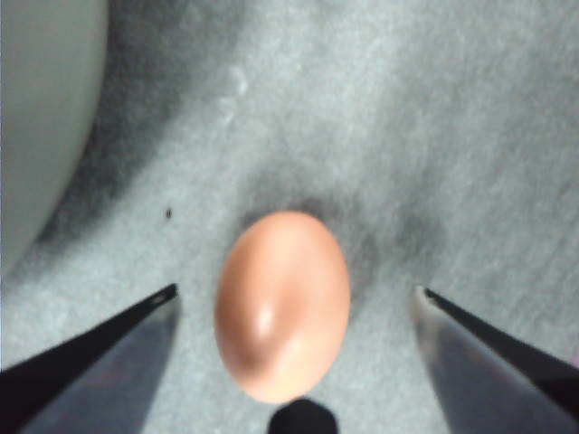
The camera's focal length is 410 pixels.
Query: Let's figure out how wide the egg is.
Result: 4 centimetres
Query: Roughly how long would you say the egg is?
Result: 6 centimetres
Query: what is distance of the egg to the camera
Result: 12 centimetres
